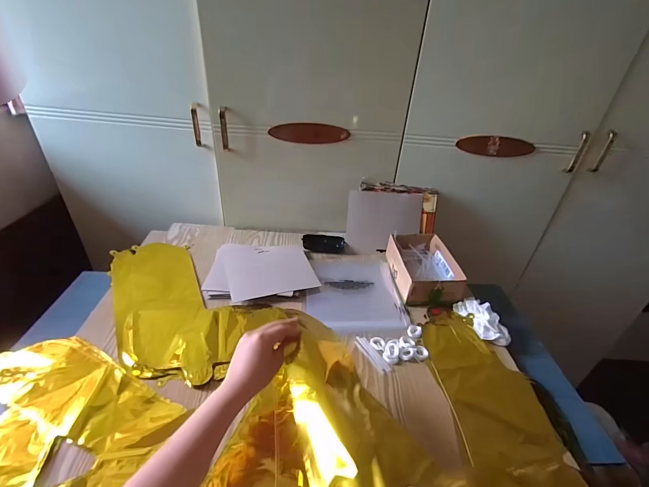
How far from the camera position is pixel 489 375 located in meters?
0.58

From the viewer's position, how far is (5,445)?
44.4 cm

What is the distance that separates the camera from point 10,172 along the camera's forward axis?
3.057 ft

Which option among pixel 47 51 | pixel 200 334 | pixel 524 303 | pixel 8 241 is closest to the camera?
pixel 200 334

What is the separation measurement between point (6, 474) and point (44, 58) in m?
1.32

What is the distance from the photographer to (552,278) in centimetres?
129.3

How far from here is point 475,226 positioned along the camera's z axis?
3.162ft

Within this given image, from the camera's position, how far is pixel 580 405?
22.55 inches

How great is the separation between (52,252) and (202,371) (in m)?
0.81

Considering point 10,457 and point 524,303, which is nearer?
point 10,457

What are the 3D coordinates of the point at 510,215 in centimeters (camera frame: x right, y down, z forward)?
(53.8, -8.1, 94.0)

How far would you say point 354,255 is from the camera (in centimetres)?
86.0

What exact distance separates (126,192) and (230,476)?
1.04 metres

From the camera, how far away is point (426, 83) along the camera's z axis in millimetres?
760

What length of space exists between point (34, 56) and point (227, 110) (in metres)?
0.91

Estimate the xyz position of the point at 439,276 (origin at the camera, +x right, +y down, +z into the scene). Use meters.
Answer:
(0.268, 0.078, 0.757)

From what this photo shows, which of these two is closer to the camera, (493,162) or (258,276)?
(258,276)

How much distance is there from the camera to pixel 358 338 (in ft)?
2.05

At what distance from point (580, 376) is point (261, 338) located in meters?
1.52

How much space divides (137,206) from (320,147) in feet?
2.50

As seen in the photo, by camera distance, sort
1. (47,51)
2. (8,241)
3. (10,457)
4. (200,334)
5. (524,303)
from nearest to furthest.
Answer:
(10,457) → (200,334) → (8,241) → (47,51) → (524,303)

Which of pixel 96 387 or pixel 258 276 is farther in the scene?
pixel 258 276

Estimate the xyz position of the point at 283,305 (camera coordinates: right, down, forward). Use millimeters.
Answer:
(-87, 131, 687)
